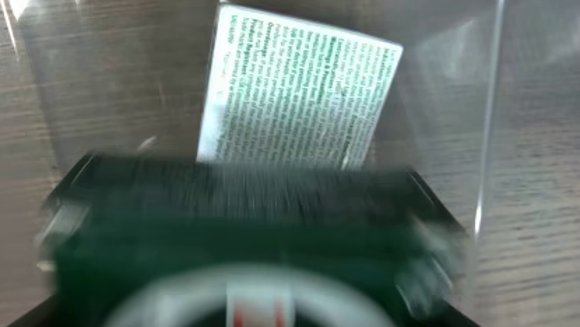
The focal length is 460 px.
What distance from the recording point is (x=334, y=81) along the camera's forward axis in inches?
4.80

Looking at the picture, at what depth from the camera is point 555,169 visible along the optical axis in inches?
7.29

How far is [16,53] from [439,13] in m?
0.140

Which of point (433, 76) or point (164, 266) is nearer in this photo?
point (164, 266)

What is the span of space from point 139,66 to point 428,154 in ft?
0.358

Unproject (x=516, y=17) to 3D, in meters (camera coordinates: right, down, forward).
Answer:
(0.077, -0.050, 0.159)

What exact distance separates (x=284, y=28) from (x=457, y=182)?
0.102 meters

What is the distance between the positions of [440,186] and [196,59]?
0.104m

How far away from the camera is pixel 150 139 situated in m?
0.156

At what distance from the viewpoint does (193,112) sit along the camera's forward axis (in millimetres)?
154

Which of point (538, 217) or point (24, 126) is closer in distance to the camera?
point (24, 126)

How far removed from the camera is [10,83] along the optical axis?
141 mm

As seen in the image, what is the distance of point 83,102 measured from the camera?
14.7 cm

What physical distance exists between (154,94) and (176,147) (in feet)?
0.068

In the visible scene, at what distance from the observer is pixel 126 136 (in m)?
0.154

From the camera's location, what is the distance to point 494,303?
20.9 cm

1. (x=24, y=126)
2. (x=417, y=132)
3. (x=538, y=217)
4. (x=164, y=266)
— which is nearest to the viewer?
(x=164, y=266)

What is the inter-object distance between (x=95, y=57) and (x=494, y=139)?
5.73 inches

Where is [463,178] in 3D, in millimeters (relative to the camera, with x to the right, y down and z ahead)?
(66, 5, 181)

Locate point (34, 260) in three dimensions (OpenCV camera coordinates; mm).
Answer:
(-99, 38, 168)

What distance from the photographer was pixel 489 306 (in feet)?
0.686

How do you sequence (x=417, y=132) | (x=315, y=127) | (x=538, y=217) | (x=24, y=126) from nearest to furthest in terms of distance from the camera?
(x=315, y=127) → (x=24, y=126) → (x=417, y=132) → (x=538, y=217)
